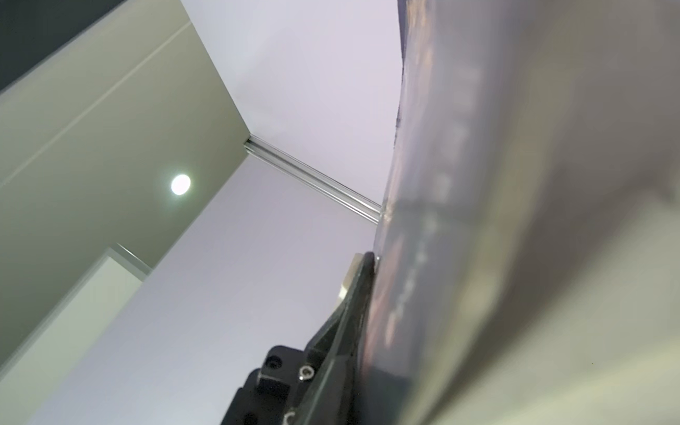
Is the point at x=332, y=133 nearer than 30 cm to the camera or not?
No

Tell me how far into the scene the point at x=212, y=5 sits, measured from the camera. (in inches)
About 21.7 in

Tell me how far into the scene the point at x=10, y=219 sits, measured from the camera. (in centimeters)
About 162.8 cm

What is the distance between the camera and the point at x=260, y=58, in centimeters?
About 58.8 cm

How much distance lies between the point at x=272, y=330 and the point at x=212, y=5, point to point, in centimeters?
About 56.4 cm

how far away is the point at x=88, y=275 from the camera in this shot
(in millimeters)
About 1059 mm

